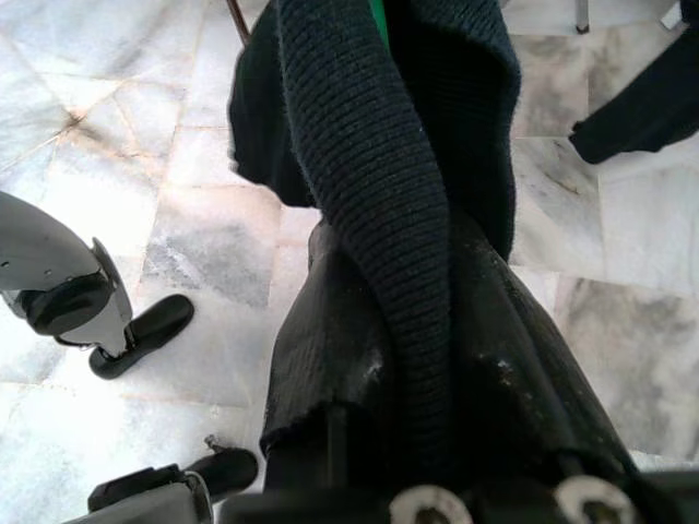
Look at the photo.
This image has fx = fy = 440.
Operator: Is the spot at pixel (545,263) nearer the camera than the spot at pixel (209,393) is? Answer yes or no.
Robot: no
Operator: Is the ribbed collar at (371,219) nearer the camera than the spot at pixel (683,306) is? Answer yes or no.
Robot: yes
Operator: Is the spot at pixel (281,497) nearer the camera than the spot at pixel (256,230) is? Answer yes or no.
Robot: yes
